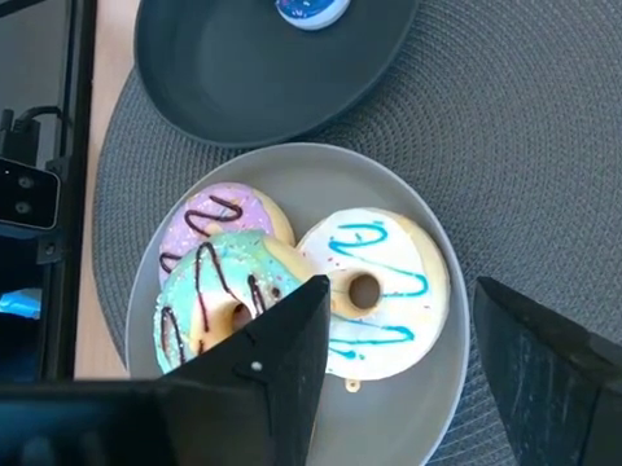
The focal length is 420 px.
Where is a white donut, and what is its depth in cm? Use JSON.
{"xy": [373, 298], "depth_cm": 20.1}
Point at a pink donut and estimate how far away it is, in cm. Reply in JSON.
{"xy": [220, 219], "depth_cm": 22.4}
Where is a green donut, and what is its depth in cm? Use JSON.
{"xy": [227, 304], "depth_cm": 18.5}
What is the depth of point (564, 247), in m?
0.205
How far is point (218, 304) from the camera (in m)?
0.185
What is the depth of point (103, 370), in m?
0.275
